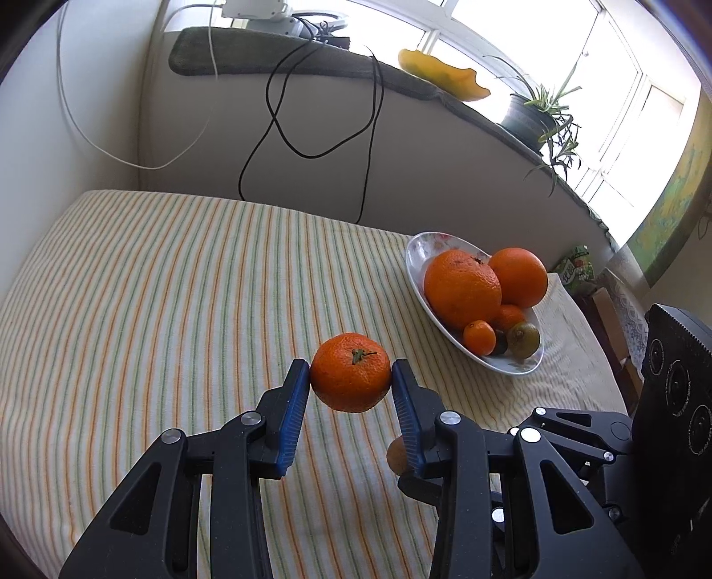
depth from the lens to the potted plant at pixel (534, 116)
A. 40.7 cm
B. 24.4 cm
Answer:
A.
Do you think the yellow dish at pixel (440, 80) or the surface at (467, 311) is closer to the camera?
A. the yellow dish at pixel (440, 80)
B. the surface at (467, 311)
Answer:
B.
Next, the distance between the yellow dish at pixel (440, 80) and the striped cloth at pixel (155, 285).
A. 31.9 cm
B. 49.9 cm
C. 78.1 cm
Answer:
B.
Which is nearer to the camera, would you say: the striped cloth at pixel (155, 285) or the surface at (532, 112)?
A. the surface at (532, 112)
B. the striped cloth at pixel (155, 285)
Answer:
B.
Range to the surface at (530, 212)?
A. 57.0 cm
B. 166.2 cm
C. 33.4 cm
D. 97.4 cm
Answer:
A.
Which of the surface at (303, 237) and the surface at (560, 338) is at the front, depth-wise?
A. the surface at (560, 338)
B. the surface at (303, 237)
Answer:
B.
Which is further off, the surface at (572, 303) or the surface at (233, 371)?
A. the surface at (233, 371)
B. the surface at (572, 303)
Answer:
B.
